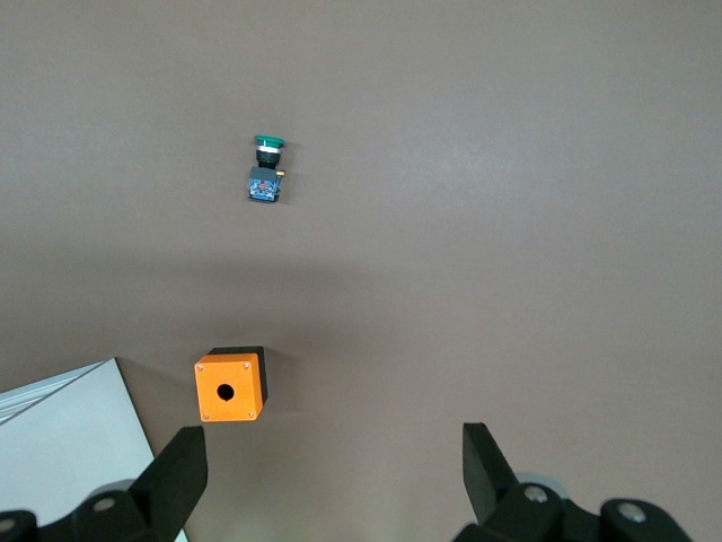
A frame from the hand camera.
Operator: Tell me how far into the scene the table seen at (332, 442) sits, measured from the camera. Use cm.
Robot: Approximately 61.8cm
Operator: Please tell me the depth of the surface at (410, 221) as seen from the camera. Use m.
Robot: Approximately 0.566m
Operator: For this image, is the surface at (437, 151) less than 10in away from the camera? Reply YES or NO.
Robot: NO
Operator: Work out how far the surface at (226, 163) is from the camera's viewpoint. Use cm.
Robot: Approximately 56.2cm
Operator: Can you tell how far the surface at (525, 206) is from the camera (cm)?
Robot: Approximately 55.7cm
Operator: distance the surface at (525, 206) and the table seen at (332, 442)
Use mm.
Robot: Approximately 415mm
